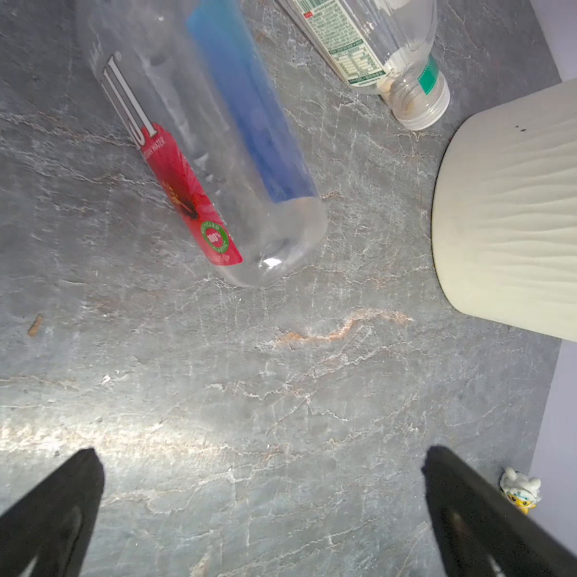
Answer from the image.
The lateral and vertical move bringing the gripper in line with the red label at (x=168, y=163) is 4 cm to the left and 7 cm up.
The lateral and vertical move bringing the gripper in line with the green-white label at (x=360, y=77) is 8 cm to the right and 11 cm up.
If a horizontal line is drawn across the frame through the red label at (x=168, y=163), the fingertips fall below it.
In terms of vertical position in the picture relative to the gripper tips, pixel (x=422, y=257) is further up.
